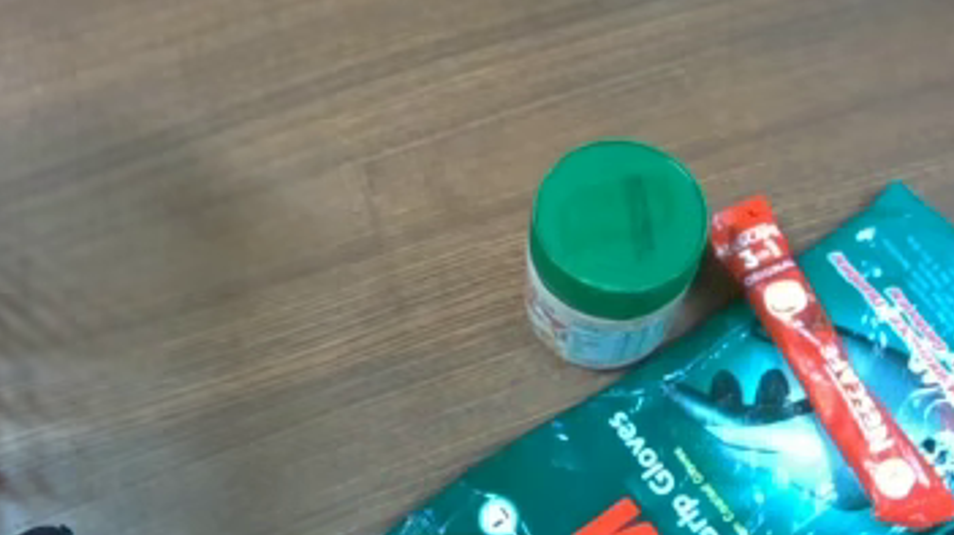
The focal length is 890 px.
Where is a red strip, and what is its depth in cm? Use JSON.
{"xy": [906, 490], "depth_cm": 34.3}
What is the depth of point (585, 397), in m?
0.382
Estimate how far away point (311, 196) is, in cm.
42.7
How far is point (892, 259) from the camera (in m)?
0.395
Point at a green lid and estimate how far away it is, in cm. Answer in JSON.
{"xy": [615, 224], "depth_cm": 32.5}
